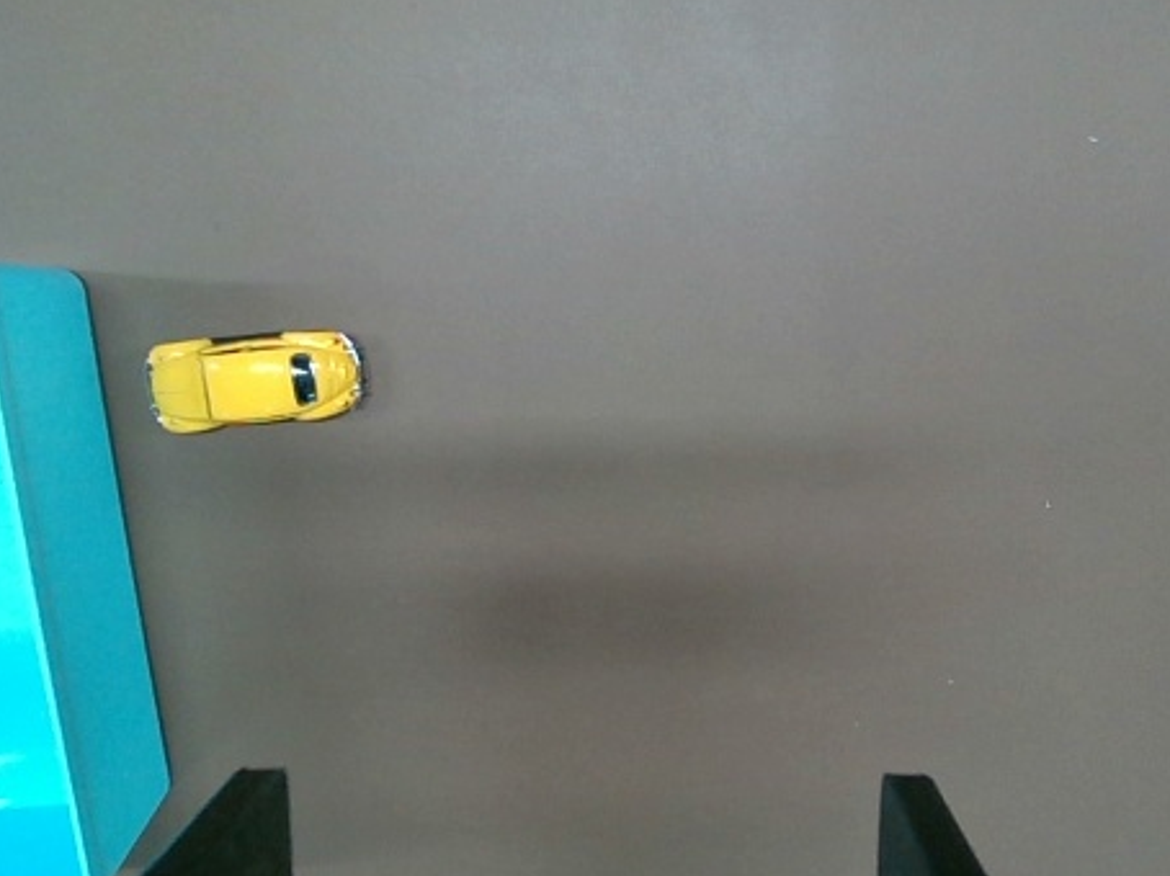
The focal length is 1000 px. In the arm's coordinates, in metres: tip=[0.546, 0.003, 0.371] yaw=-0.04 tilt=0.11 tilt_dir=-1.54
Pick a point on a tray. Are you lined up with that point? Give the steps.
Tray: at (63, 557)
Where the gripper would land: (627, 391)
Offset right in the image ≈ -0.264 m
Offset up in the image ≈ -0.060 m
Image right, in the arm's axes = (cos(yaw), sin(yaw)) = (cos(-0.04), sin(-0.04)) = (0.999, -0.040)
Image up, in the arm's axes = (-sin(yaw), cos(yaw)) = (0.040, 0.999)
Move = offset right × image right + offset up × image up = -0.264 × (0.999, -0.040) + (-0.060) × (0.040, 0.999) = (-0.266, -0.049) m
Target = tip + move = (0.546, 0.003) + (-0.266, -0.049) = (0.280, -0.046) m
Length of the move = √((-0.266)² + (-0.049)²) = 0.270 m
Lined up (within 0.02 m)? 0.270 ≥ 0.02, so no
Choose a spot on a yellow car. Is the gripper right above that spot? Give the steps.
Yellow car: at (256, 377)
Where the gripper would land: (627, 391)
Offset right in the image ≈ -0.186 m
Offset up in the image ≈ 0.016 m
Image right, in the arm's axes = (cos(yaw), sin(yaw)) = (cos(-0.04), sin(-0.04)) = (0.999, -0.040)
Image up, in the arm's axes = (-sin(yaw), cos(yaw)) = (0.040, 0.999)
Move = offset right × image right + offset up × image up = -0.186 × (0.999, -0.040) + 0.016 × (0.040, 0.999) = (-0.185, 0.023) m
Target = tip + move = (0.546, 0.003) + (-0.185, 0.023) = (0.361, 0.026) m
Length of the move = √((-0.185)² + 0.023²) = 0.186 m
Lined up (within 0.02 m)? 0.186 ≥ 0.02, so no
